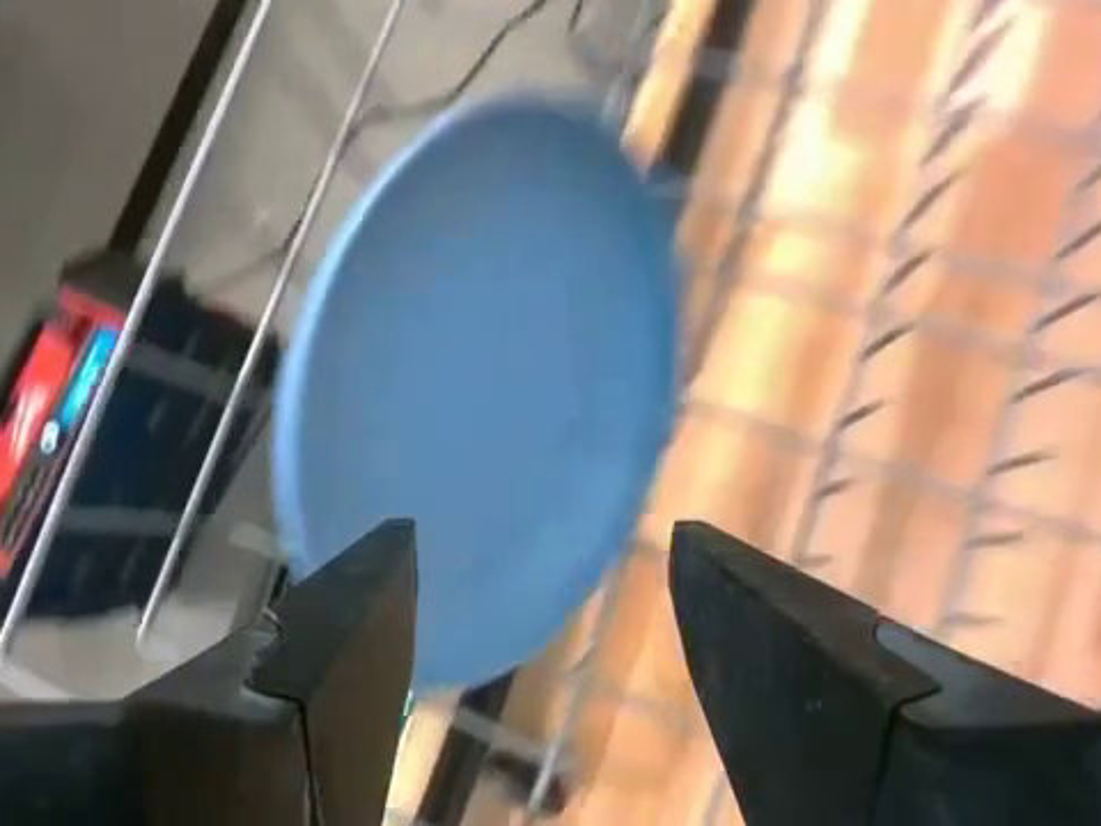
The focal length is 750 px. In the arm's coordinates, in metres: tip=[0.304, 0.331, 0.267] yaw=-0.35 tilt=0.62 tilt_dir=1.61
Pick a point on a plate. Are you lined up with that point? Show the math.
Plate: at (480, 379)
Going straight down, the gripper lands at: (647, 573)
Offset right in the image ≈ -0.039 m
Offset up in the image ≈ 0.058 m
Image right, in the arm's axes = (cos(yaw), sin(yaw)) = (cos(-0.35), sin(-0.35)) = (0.939, -0.343)
Image up, in the arm's axes = (-sin(yaw), cos(yaw)) = (0.343, 0.939)
Move = offset right · image right + offset up · image up = -0.039 · (0.939, -0.343) + 0.058 · (0.343, 0.939) = (-0.017, 0.068) m
Goal = tip + move = (0.304, 0.331) + (-0.017, 0.068) = (0.287, 0.399) m
Distance to move = √((-0.017)² + 0.068²) = 0.070 m
Lined up (within 0.02 m)? 0.070 ≥ 0.02, so no
